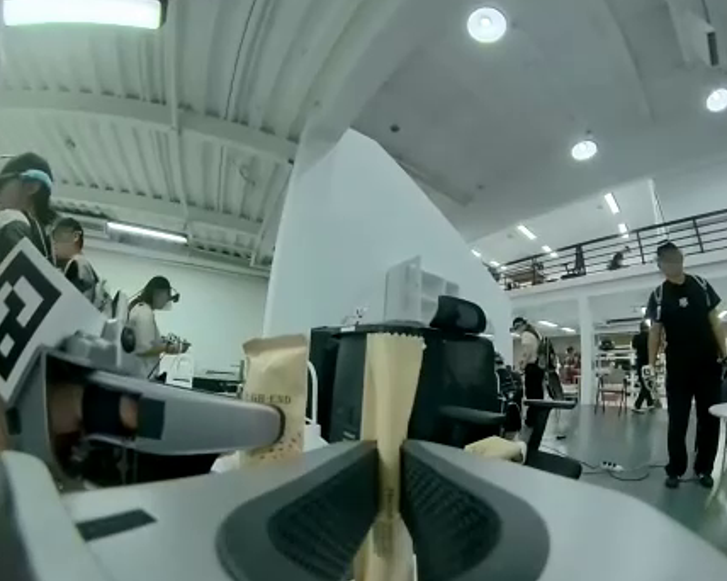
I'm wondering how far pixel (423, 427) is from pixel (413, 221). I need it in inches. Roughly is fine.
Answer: roughly 112 inches
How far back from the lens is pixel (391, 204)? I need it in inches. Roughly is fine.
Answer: roughly 129 inches
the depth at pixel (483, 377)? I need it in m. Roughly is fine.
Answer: roughly 1.17 meters
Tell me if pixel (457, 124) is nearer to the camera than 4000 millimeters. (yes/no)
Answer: no
